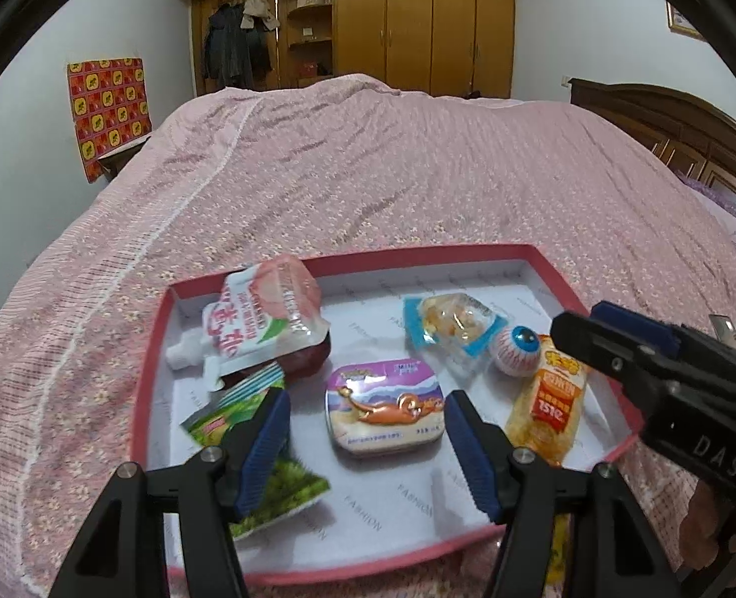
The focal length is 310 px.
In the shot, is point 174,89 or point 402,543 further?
point 174,89

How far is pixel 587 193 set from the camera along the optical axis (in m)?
0.507

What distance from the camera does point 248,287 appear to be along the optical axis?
0.170 meters

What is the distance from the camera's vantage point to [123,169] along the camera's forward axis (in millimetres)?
493

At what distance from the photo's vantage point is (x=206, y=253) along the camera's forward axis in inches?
10.40

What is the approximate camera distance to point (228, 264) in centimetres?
26.4

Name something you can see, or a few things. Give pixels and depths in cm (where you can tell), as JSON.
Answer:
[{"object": "green packet", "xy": [238, 414]}, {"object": "red-rimmed tray", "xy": [146, 374], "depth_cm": 13.1}, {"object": "purple tin", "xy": [385, 409], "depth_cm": 14.0}]

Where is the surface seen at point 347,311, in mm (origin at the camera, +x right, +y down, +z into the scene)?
(-14, 9, 204)

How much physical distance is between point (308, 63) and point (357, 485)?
3094mm

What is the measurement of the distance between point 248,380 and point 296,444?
0.139ft

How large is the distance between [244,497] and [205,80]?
11.323 ft

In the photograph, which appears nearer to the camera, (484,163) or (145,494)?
(145,494)

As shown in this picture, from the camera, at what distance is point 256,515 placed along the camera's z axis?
0.333 feet

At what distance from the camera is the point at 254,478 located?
7.1 cm

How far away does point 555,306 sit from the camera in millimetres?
206

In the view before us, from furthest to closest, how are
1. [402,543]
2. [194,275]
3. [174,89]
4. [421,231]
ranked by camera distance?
1. [174,89]
2. [421,231]
3. [194,275]
4. [402,543]

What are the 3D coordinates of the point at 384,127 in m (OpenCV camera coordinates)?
(0.042, -0.425, 0.674)

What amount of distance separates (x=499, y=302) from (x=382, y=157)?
424 mm
